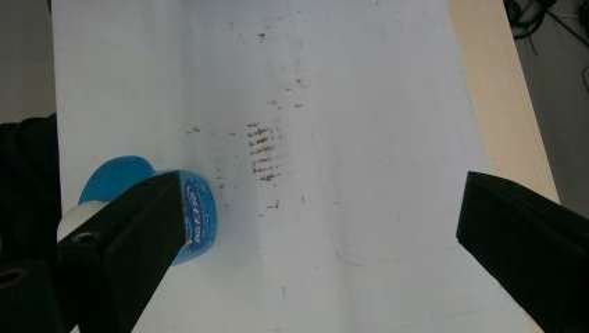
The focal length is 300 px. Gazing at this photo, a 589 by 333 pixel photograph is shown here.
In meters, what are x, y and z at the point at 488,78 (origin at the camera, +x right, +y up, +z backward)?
(0.253, 0.114, -0.390)

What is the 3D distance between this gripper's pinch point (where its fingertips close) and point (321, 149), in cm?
25.1

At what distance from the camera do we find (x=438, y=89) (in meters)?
0.375

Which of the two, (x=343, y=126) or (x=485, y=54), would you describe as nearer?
(x=343, y=126)

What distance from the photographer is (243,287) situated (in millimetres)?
336

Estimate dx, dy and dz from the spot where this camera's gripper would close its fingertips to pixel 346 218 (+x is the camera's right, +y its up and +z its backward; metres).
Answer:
(0.052, -0.054, -0.237)

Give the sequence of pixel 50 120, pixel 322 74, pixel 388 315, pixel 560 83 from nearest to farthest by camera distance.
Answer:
1. pixel 388 315
2. pixel 322 74
3. pixel 50 120
4. pixel 560 83

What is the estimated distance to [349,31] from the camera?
0.383 meters

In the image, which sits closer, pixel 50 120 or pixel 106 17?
pixel 106 17

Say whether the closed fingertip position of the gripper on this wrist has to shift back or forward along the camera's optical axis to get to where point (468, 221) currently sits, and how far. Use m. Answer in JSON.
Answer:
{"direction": "back", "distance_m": 0.022}

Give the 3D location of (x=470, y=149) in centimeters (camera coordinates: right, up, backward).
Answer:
(21.4, 2.1, -36.5)

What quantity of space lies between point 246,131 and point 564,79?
1.228 m

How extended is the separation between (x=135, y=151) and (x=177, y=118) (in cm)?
6.2

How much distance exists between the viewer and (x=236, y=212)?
34.8 cm

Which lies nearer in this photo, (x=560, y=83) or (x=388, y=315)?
(x=388, y=315)

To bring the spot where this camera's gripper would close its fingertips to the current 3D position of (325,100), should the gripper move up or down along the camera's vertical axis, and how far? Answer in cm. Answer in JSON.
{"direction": "up", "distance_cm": 8.7}

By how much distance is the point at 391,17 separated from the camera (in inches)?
15.25

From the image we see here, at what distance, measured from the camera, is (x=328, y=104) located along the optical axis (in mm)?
369

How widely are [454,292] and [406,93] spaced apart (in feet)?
0.786

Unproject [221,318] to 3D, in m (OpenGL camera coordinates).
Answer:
(-0.080, -0.168, -0.331)

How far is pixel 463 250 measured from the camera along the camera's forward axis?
348mm

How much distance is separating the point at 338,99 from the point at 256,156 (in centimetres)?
12.2

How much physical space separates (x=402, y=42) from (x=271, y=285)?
33.7cm

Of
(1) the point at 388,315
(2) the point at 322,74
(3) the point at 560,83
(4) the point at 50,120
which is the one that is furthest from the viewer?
(3) the point at 560,83

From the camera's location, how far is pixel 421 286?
34.1cm

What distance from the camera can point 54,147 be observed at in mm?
470

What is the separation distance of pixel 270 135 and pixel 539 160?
13.64 inches
